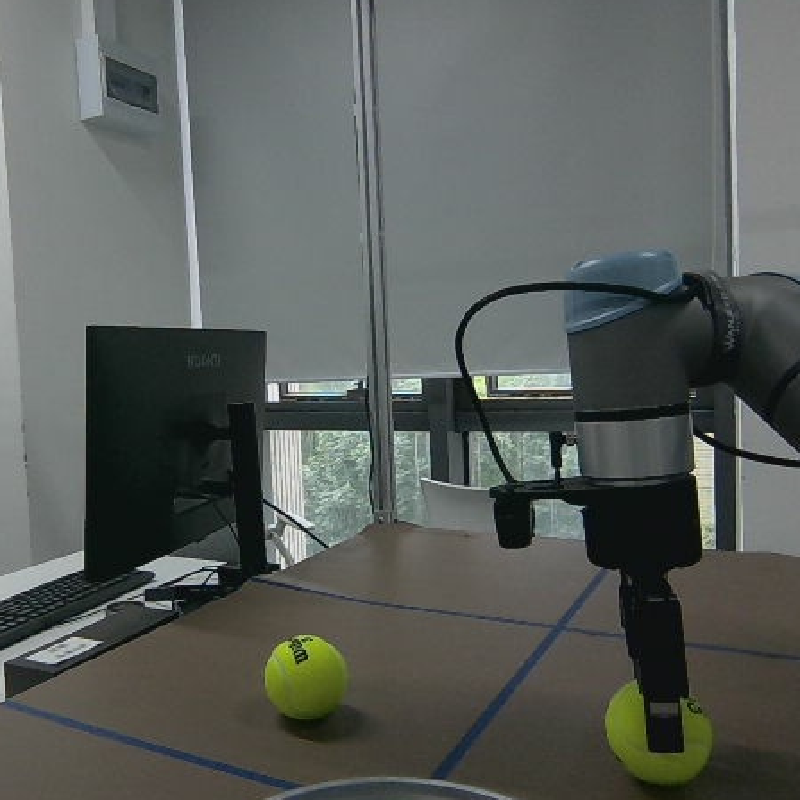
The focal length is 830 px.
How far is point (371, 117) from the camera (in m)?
1.320
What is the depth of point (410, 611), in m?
0.951
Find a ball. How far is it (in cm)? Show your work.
Location: (305, 672)
Endpoints: (305, 636), (305, 720)
Size in pixels = 720 - 636 = 84 px
Real size ~ 6.5 cm
Distance = focal length * real size / size in pixels = 830 * 6.5 / 84 = 64.2 cm
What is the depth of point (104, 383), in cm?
101.0
